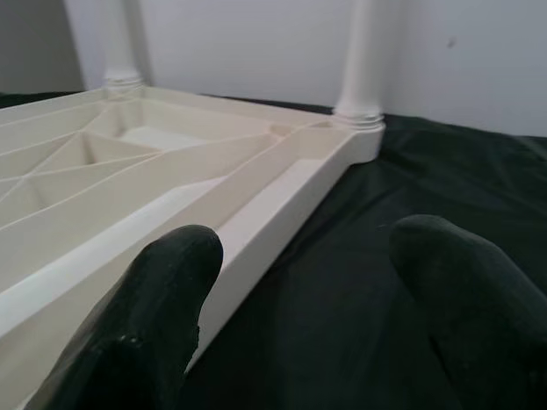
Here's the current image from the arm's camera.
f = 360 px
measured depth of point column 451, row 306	0.074 m.
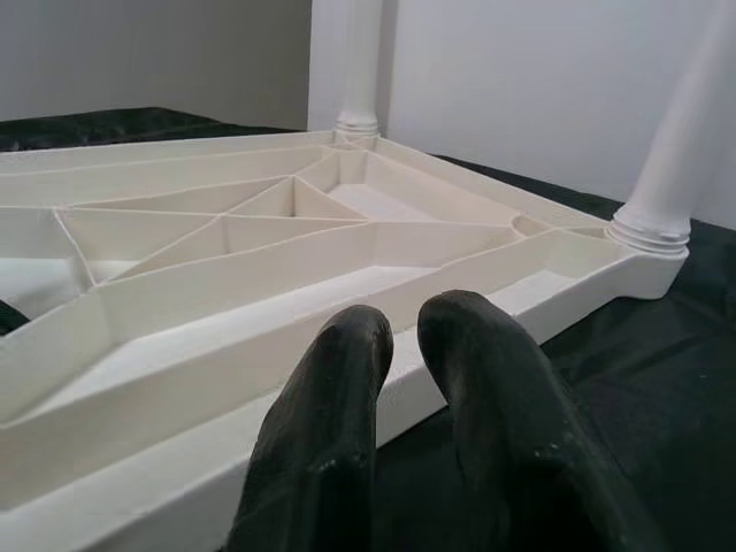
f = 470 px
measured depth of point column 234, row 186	0.304 m.
